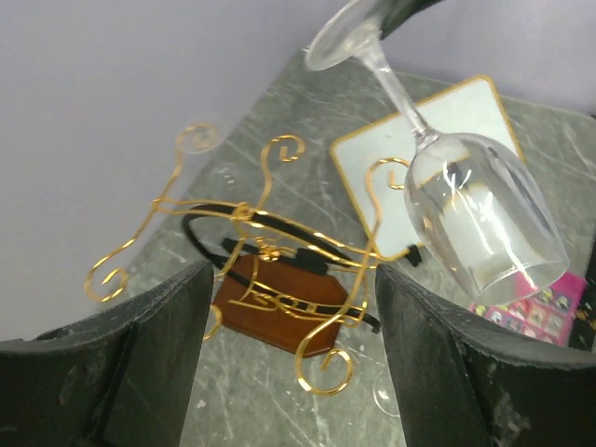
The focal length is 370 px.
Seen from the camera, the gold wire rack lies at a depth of 48 centimetres.
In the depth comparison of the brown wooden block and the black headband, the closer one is the black headband.
